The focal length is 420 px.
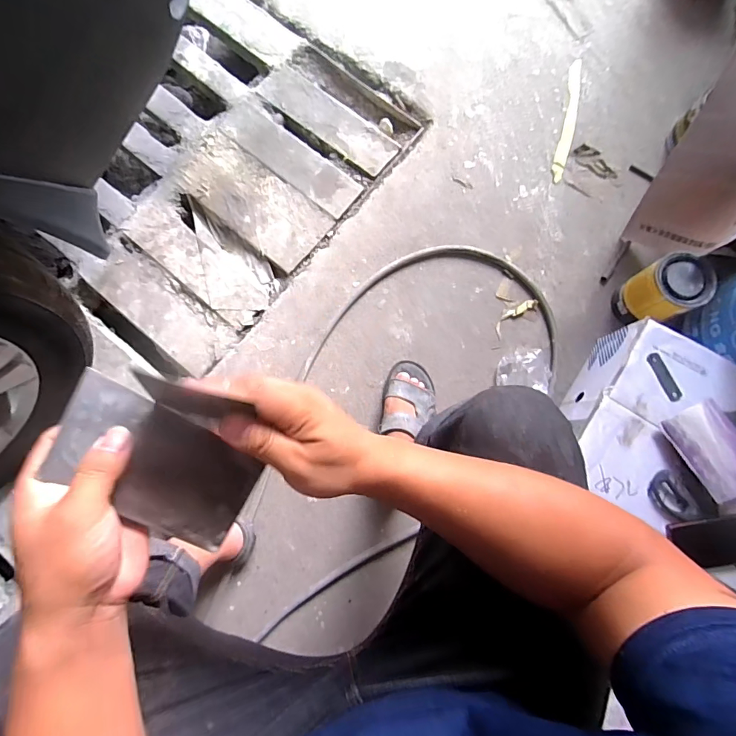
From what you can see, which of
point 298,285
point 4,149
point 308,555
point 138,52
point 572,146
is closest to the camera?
point 4,149

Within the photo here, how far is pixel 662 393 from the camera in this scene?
0.713m

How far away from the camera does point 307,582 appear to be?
81.3cm

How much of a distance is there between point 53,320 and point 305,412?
0.628 metres

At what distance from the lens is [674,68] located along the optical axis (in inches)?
41.74

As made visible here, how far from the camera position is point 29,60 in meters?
0.432

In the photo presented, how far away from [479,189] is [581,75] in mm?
429

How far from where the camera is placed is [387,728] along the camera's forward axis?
0.297 meters

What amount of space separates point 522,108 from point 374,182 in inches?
16.93

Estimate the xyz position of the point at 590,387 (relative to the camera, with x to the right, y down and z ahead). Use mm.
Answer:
(420, 38, 785)

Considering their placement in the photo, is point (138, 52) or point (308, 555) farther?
point (308, 555)

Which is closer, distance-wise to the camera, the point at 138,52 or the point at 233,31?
the point at 138,52

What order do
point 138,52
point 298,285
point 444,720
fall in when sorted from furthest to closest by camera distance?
point 298,285 → point 138,52 → point 444,720

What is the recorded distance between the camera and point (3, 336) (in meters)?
0.626

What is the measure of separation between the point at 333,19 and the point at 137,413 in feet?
3.973

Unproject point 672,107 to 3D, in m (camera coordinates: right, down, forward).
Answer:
(0.753, -0.643, 1.037)

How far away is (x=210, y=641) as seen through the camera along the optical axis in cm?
42.5

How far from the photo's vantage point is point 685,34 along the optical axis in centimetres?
124.8

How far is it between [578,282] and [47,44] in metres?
0.965

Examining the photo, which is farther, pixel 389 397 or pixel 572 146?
pixel 572 146

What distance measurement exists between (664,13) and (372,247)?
1.081 m

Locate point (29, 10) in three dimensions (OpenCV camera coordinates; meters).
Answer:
(-0.328, -0.345, 0.404)

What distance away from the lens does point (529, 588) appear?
0.312 metres
